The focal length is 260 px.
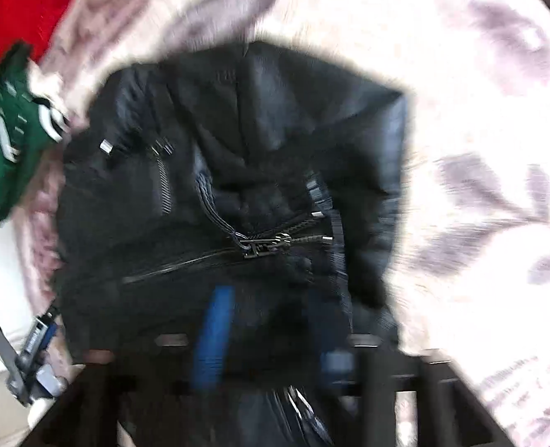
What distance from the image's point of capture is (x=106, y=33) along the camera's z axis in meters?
0.271

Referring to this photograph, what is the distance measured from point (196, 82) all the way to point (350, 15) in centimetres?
13.9

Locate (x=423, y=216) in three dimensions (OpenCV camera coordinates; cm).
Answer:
(9.5, -0.5, 14.3)

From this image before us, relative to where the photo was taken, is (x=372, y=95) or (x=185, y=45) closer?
(x=372, y=95)

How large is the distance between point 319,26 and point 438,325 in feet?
0.791

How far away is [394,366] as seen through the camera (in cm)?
6.3

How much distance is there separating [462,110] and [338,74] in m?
0.089

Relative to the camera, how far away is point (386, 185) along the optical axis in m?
0.138

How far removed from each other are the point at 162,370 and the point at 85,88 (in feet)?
1.524

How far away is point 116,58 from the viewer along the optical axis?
0.257 meters

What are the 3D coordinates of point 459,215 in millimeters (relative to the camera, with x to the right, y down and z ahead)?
(119, -5, 132)

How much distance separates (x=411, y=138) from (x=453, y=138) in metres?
0.030

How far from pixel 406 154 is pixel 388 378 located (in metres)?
0.132

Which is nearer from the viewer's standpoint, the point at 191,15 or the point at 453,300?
the point at 453,300

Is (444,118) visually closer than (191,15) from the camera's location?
Yes

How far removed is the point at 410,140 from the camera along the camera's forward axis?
0.141 m

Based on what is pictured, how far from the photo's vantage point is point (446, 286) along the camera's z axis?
0.139 meters

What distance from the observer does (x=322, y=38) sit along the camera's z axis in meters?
0.154

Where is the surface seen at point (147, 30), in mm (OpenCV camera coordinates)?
(-163, -252, 227)

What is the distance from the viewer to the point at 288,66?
152 mm

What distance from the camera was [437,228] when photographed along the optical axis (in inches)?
5.48
